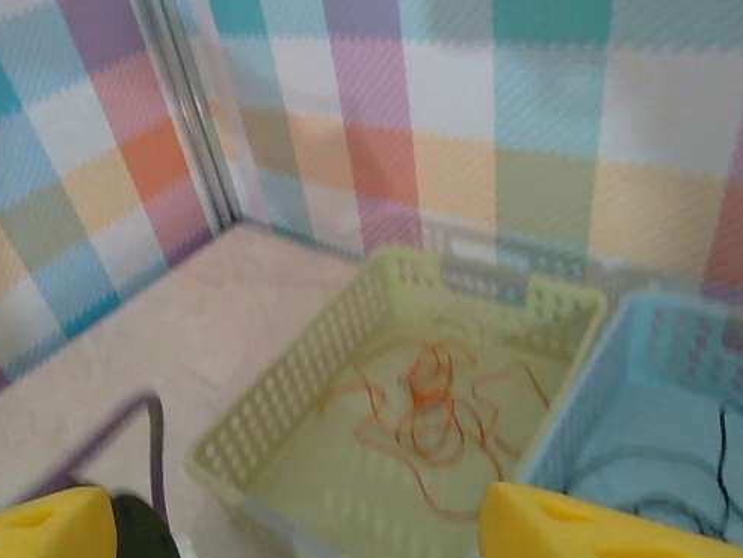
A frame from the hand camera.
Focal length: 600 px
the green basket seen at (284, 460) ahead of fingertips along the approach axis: 12.7 in
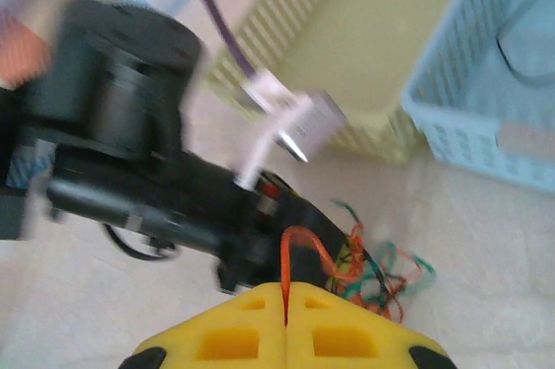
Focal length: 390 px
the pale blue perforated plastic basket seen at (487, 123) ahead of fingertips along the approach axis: 5.3 in
